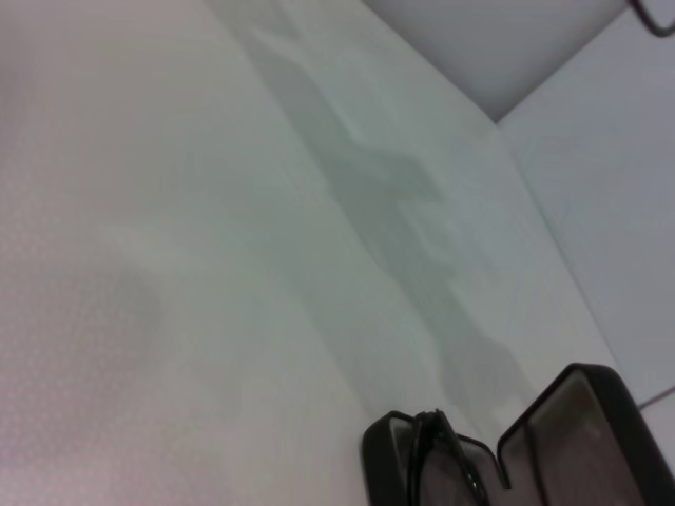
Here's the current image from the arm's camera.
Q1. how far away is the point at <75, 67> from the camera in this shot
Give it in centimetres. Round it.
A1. about 22cm

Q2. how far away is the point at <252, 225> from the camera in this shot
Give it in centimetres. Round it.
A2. about 24cm

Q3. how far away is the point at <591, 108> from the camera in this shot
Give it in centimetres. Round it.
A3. about 58cm

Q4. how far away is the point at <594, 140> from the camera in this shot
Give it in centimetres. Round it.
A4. about 56cm

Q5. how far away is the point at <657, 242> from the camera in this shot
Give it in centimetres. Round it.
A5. about 50cm

